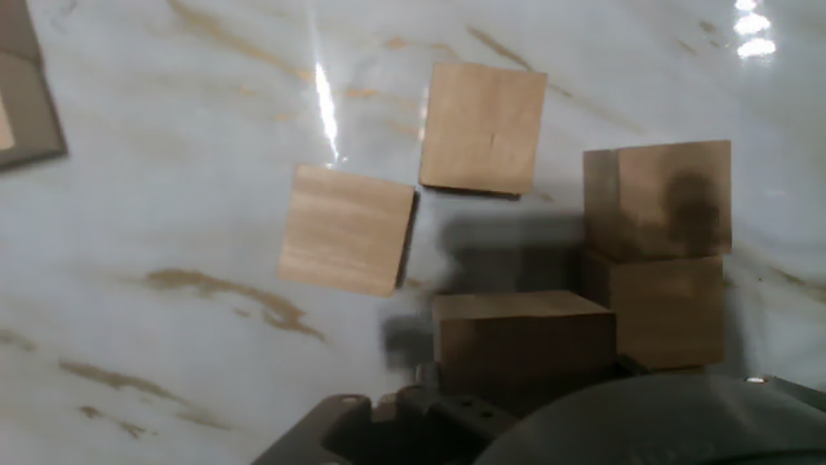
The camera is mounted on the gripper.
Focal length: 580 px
Measured across, the shadowed block seen at x=658, y=186 comes to 8 cm.
In this image, the depth of the shadowed block seen at x=658, y=186 is roughly 30 cm.
